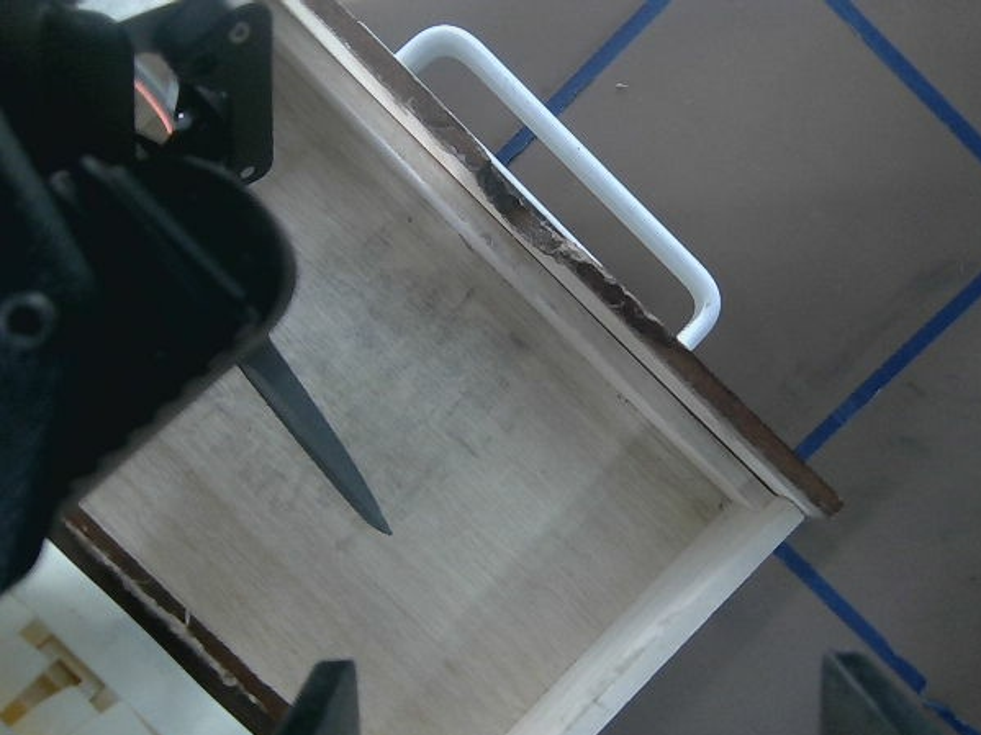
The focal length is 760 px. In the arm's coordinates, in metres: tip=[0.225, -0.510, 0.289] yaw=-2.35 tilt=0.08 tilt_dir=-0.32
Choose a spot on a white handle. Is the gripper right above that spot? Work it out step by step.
White handle: pixel (438, 41)
Going straight down, the gripper lands at: (572, 513)
Offset right in the picture ≈ -0.050 m
Offset up in the picture ≈ 0.193 m
Picture right, in the arm's axes = (cos(yaw), sin(yaw)) = (cos(-2.35), sin(-2.35)) = (-0.703, -0.711)
Picture up, in the arm's axes = (-sin(yaw), cos(yaw)) = (0.711, -0.703)
Move = offset right * picture right + offset up * picture up = -0.050 * (-0.703, -0.711) + 0.193 * (0.711, -0.703) = (0.172, -0.100) m
New position = tip + move = (0.225, -0.510) + (0.172, -0.100) = (0.397, -0.610) m
Length of the move = sqrt(0.172^2 + (-0.100)^2) = 0.199 m
Lined up (within 0.02 m)? 0.199 >= 0.02, so no
